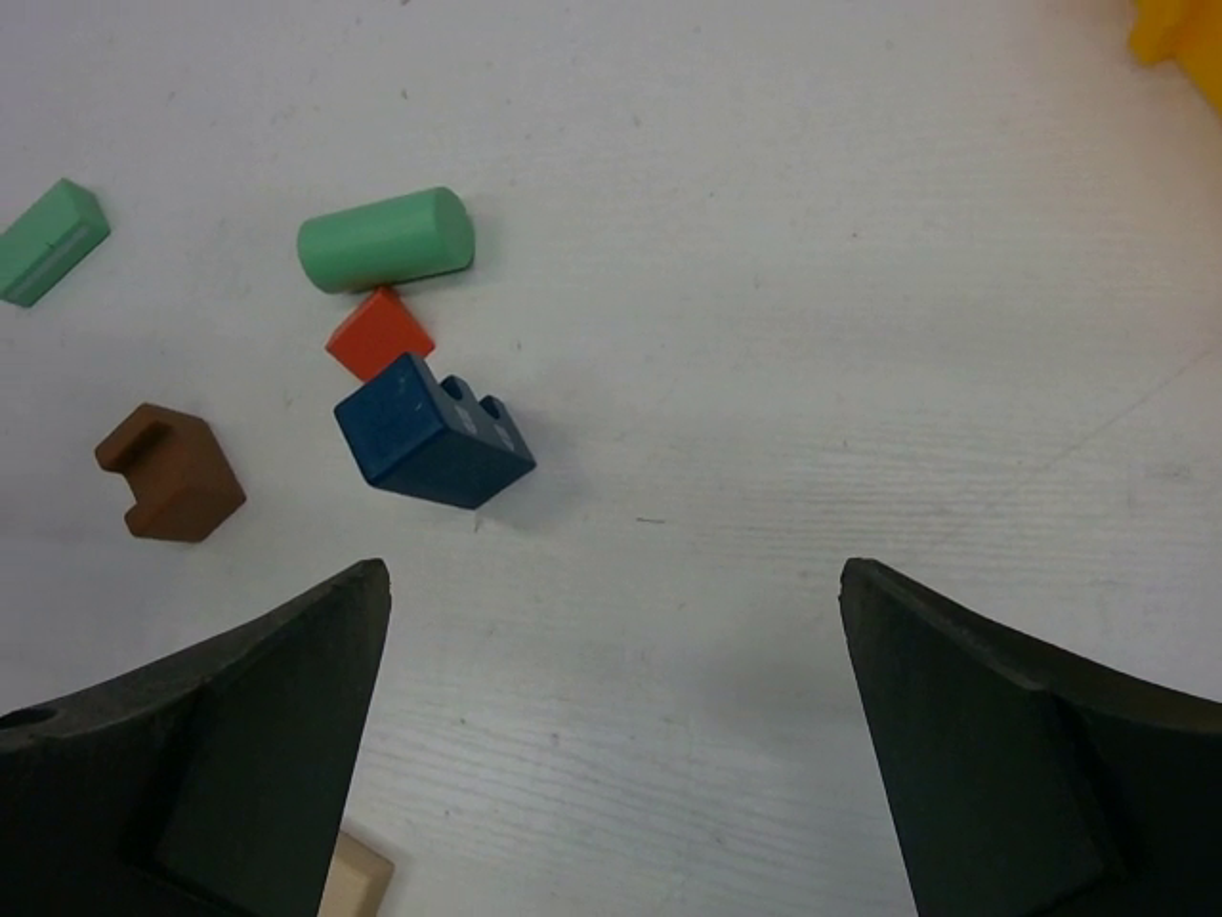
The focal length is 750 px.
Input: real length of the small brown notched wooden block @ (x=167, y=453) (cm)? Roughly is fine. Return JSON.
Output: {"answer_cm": 5}
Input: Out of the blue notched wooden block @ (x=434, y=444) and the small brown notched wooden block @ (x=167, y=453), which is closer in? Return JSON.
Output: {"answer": "blue notched wooden block"}
